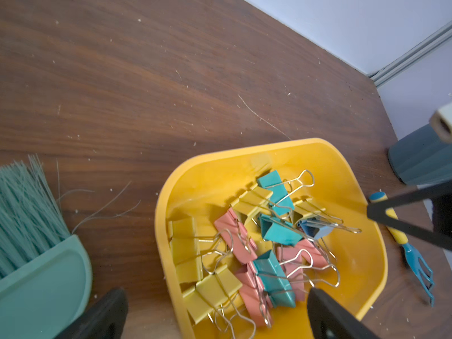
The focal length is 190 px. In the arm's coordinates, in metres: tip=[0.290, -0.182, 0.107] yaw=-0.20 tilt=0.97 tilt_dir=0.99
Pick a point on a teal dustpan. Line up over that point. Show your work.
Teal dustpan: pixel (16, 281)
Where the gripper would land: (166, 281)
Gap right in the picture ≈ -0.100 m
Gap up in the picture ≈ 0.003 m
Picture right, in the arm's axes = (cos(yaw), sin(yaw)) = (cos(-0.20), sin(-0.20)) = (0.980, -0.199)
Picture up, in the arm's axes = (-sin(yaw), cos(yaw)) = (0.199, 0.980)
Move = gap right * picture right + gap up * picture up = -0.100 * (0.980, -0.199) + 0.003 * (0.199, 0.980) = (-0.097, 0.023) m
Target = tip + move = (0.290, -0.182) + (-0.097, 0.023) = (0.193, -0.159) m
Distance to move = sqrt((-0.097)^2 + 0.023^2) = 0.100 m
Lined up already (within 0.02 m)? 0.100 >= 0.02, so no
